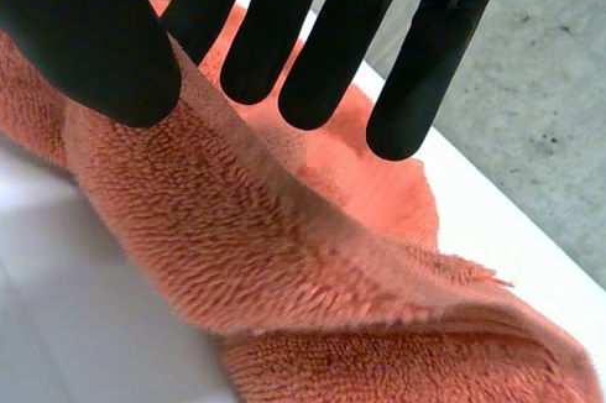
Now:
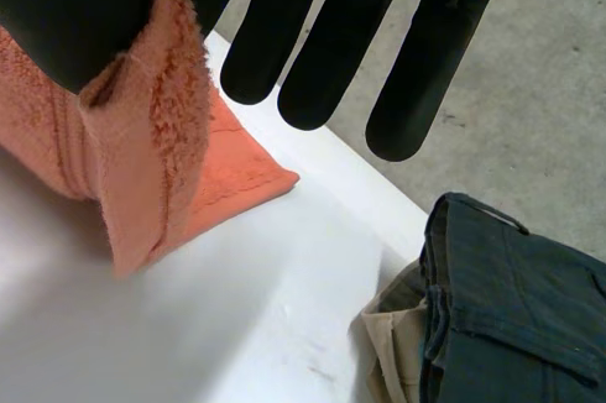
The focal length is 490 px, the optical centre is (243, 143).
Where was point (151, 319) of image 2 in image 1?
out of view
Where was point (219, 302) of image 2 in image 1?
out of view
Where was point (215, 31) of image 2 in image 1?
[433, 127]
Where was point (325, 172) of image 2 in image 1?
[602, 332]
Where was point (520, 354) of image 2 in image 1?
out of view
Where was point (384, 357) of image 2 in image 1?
out of view
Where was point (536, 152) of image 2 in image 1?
out of view
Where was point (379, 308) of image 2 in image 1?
out of view
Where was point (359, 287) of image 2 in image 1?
out of view
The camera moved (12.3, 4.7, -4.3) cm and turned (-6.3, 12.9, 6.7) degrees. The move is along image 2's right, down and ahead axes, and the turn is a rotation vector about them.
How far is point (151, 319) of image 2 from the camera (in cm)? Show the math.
In image 1: out of view, so can't triangulate
Depth ~ 23.0 cm
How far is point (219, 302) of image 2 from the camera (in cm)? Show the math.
In image 1: out of view, so can't triangulate
Depth ~ 26.5 cm
